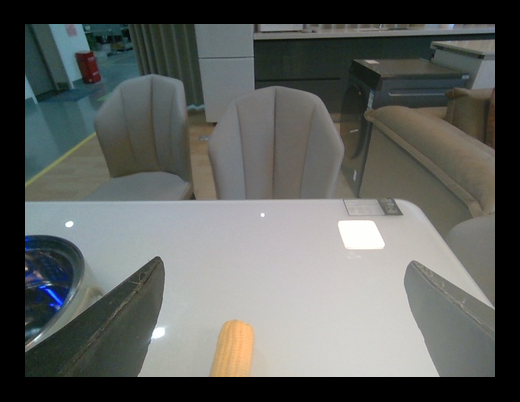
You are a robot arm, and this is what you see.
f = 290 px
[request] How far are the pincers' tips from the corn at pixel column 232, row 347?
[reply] 0.326 metres
